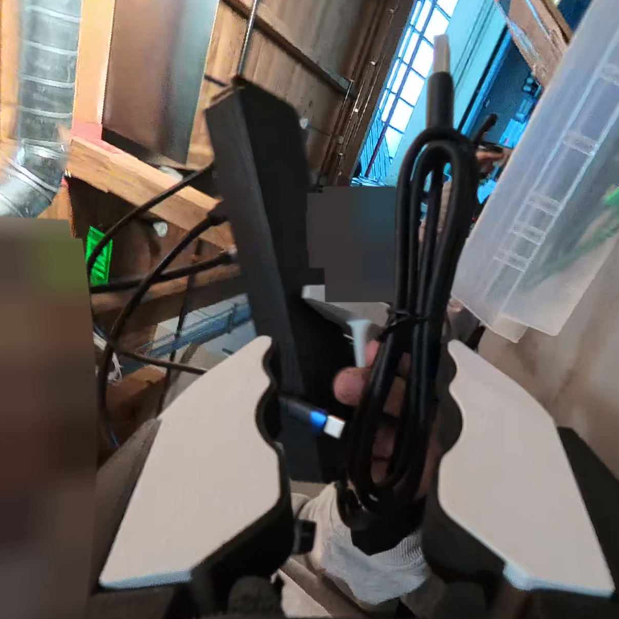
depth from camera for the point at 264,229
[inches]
7.1

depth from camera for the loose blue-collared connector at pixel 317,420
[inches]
6.5

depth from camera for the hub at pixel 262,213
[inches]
7.1

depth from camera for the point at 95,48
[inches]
94.1

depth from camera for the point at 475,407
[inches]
3.6

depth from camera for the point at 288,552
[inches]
3.0

